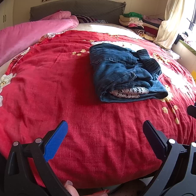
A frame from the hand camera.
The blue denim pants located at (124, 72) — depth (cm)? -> 14 centimetres.
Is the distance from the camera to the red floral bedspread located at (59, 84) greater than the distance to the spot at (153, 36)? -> No.
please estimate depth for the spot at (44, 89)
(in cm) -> 17 centimetres.
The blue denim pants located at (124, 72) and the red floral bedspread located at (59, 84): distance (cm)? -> 14 centimetres.
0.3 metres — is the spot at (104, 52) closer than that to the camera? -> Yes.
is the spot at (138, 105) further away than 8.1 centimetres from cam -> Yes.
